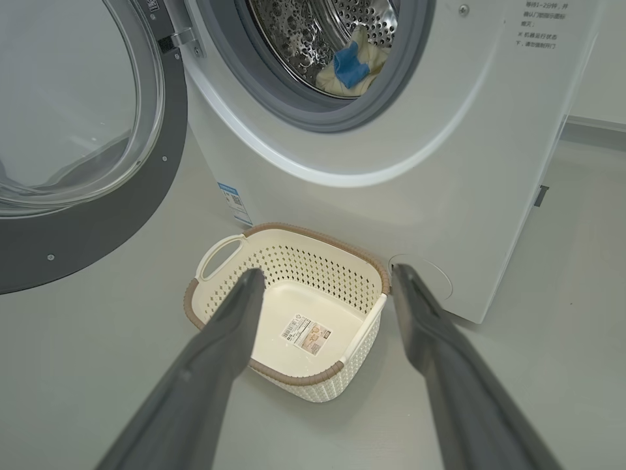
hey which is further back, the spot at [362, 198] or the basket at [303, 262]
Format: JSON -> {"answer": "basket at [303, 262]"}
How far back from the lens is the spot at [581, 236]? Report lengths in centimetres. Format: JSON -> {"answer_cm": 61.6}
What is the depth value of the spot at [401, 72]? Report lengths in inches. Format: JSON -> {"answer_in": 13.0}
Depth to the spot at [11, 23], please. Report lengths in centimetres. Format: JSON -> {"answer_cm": 34.3}
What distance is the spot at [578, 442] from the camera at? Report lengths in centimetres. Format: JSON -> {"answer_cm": 39.4}
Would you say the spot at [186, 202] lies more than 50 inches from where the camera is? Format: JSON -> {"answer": false}
